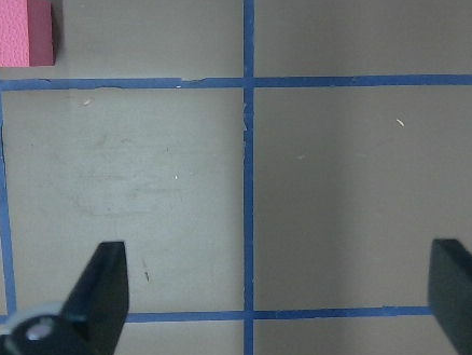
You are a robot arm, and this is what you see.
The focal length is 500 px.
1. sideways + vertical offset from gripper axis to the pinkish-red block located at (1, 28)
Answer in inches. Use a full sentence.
The alignment correction needed for the pinkish-red block located at (1, 28) in the tool frame is 8.4 in left and 2.5 in up.
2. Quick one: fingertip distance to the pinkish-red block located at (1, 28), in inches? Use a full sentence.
From the fingertips, the distance to the pinkish-red block located at (1, 28) comes to 13.6 in.
